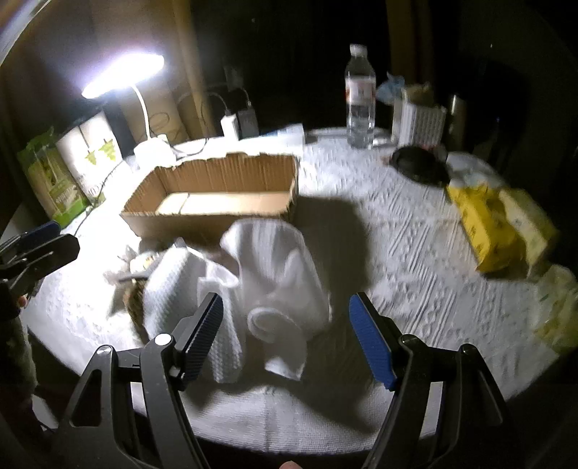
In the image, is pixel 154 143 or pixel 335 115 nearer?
pixel 154 143

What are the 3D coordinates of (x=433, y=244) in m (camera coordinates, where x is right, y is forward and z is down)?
(0.199, 0.254, 0.011)

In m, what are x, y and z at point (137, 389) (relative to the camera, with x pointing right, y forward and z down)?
(-0.166, 0.161, 0.172)

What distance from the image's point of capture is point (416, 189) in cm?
33.0

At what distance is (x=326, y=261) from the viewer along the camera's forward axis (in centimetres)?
26.2

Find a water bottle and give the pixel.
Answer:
(359, 97)

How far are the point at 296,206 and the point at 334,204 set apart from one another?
5.8cm

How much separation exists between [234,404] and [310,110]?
73.0 cm

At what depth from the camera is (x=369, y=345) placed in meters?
0.084

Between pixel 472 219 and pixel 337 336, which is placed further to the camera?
pixel 472 219

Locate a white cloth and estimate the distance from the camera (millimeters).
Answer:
(275, 260), 201 millimeters

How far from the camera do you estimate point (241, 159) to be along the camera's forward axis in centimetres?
32.5

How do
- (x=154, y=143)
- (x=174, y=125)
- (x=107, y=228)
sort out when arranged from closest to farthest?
(x=107, y=228)
(x=154, y=143)
(x=174, y=125)

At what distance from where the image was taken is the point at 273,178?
33.8 cm

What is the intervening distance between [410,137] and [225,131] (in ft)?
1.308

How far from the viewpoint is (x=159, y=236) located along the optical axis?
305 millimetres

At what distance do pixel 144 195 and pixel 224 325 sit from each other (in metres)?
0.282

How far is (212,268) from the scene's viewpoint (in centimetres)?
20.5

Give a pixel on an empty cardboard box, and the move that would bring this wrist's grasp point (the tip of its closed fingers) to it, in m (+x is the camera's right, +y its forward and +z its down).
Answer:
(213,195), offset (-0.128, 0.240, -0.107)

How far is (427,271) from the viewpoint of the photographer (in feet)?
0.756
